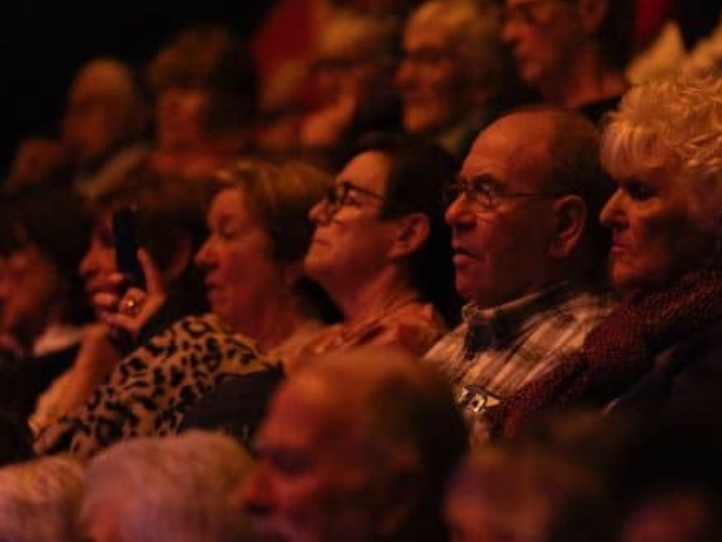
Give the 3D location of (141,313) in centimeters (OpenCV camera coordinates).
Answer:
(-45, 9, 1138)

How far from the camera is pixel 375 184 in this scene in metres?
11.2

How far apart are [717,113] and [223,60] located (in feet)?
20.3

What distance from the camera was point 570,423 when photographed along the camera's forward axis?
713cm

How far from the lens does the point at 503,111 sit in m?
12.3

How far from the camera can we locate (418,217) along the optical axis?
11175 mm

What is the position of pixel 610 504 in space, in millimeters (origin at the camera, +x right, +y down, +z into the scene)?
(310, 291, 6940)

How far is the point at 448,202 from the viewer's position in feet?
35.0

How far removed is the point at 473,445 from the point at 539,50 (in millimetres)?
3846

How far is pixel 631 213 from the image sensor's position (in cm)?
964

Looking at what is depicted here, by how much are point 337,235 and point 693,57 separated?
2412 millimetres

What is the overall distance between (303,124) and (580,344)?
18.8 ft

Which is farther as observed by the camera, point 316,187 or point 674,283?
point 316,187

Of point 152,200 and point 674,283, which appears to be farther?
point 152,200

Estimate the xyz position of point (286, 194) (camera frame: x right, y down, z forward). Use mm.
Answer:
(-160, -165, 11971)

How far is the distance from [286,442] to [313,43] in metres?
9.77

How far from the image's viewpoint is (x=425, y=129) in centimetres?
1412

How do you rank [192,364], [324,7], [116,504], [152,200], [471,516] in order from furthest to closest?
[324,7] > [152,200] > [192,364] > [116,504] > [471,516]

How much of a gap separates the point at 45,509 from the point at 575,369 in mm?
976

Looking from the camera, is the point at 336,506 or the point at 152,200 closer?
the point at 336,506

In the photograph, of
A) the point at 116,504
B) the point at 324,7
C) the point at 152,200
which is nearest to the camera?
the point at 116,504

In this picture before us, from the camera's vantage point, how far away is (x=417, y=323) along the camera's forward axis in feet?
36.0

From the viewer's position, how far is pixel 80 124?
1689cm
